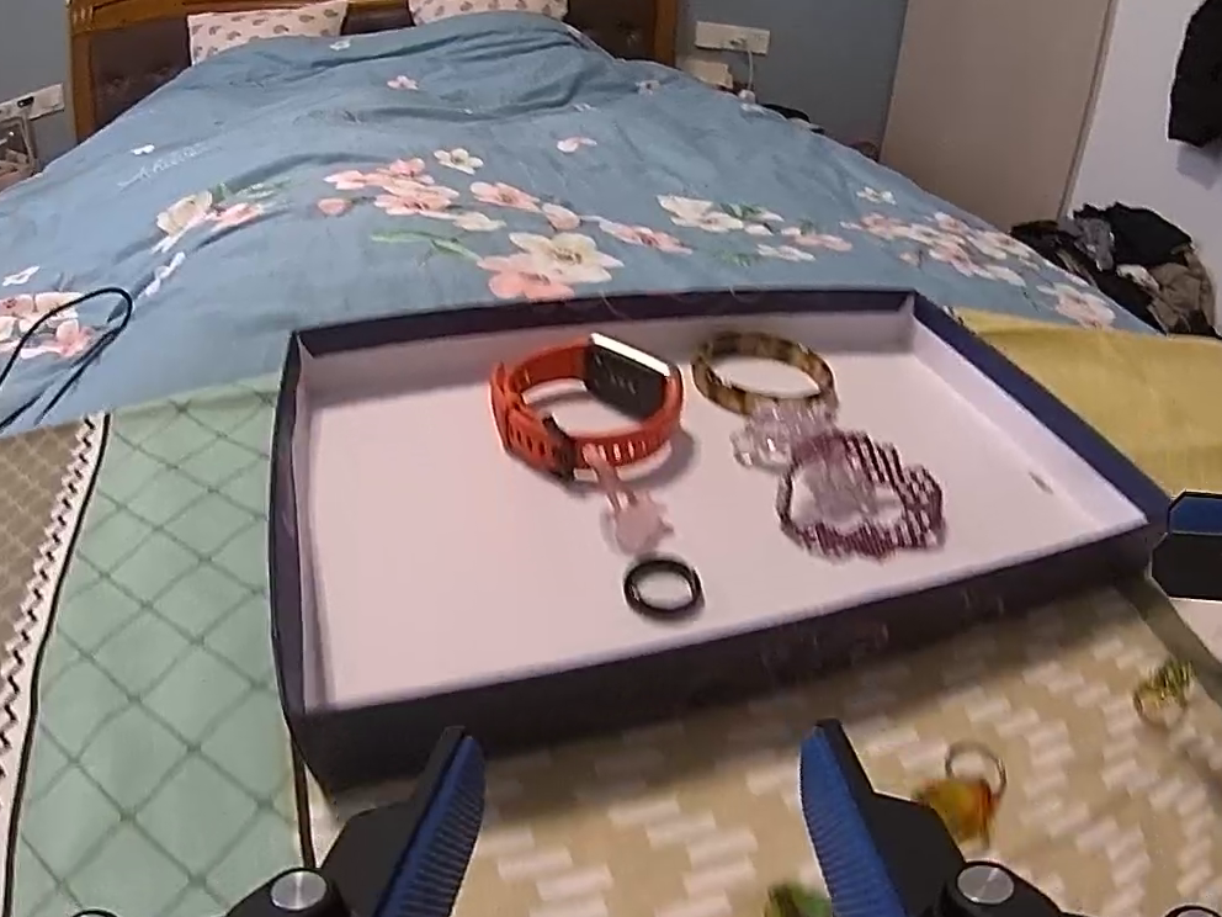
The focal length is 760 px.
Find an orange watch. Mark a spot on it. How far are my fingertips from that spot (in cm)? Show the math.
Where the fingertips would meet: at (641, 746), depth ≈ 13.1 cm
Orange watch: at (637, 385), depth ≈ 28.0 cm
Ahead = object depth - fingertip depth = 28.0 - 13.1 = 14.9 cm
Right of the fingertips ≈ -0.2 cm
Down from the fingertips ≈ -9.6 cm
Total distance = √(ahead² + right² + down²) = √(14.9² + (-0.2)² + (-9.6)²) = 17.7 cm
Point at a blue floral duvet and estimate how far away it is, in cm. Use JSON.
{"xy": [343, 179], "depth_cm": 66.2}
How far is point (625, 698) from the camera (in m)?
0.174
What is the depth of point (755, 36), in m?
2.045
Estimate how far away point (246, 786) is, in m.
0.158
